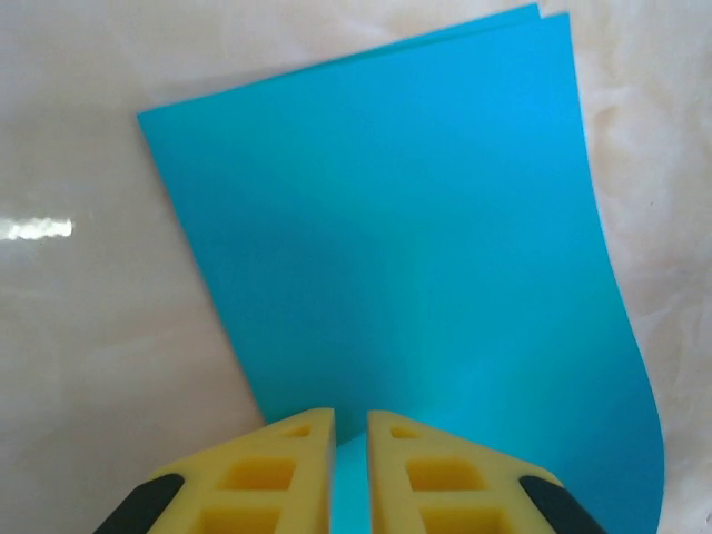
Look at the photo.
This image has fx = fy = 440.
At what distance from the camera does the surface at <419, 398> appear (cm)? 10.7
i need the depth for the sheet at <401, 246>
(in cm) 9.7
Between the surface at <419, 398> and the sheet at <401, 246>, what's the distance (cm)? 3.8
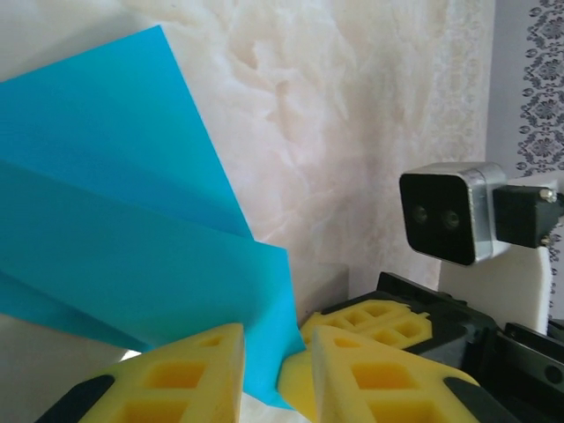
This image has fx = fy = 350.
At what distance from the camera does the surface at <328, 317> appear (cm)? 13.6
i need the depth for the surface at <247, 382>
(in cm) 11.6
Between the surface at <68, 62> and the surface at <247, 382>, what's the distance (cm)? 10.5
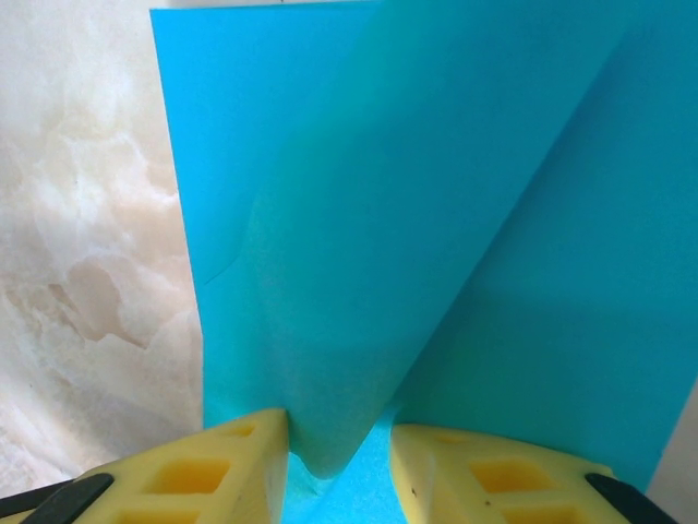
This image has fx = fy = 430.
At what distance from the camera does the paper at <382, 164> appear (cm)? 6.5
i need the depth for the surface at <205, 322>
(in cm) 10.4
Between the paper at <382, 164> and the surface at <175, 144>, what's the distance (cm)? 4.6
